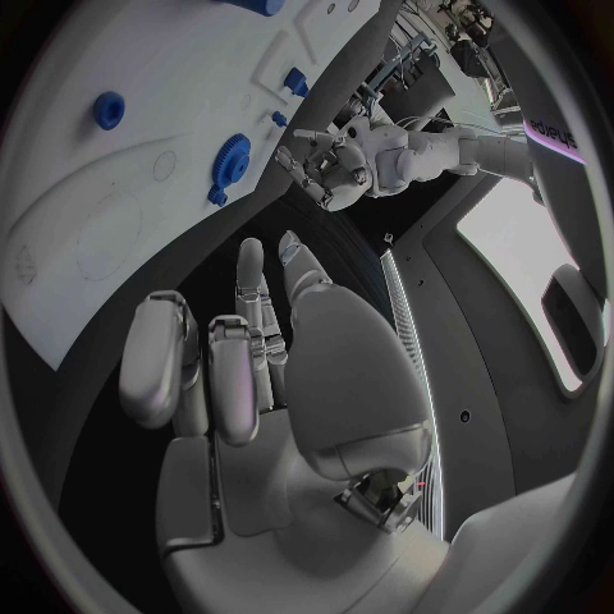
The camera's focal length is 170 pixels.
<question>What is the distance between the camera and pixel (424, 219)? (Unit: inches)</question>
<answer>It's roughly 84.6 inches from the lens.</answer>
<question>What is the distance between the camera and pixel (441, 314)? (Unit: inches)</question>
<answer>It's roughly 57.0 inches from the lens.</answer>
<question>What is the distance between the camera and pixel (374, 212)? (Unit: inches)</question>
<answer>It's roughly 93.0 inches from the lens.</answer>
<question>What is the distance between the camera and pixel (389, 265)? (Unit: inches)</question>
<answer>It's roughly 98.5 inches from the lens.</answer>
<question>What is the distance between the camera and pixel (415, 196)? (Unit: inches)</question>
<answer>It's roughly 82.1 inches from the lens.</answer>
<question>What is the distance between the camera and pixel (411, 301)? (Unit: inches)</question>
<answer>It's roughly 74.1 inches from the lens.</answer>
